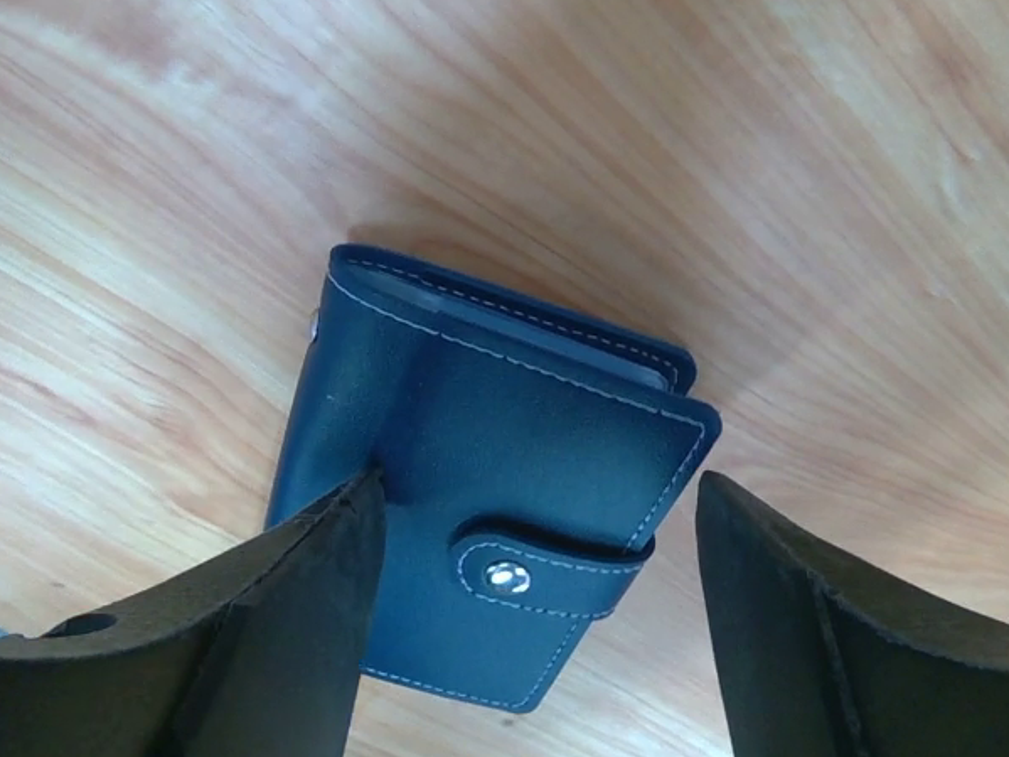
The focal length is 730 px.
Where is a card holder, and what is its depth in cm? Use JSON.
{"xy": [526, 422], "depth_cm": 13.4}
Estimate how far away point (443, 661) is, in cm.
17.0
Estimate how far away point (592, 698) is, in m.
0.217
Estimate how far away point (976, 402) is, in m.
0.159
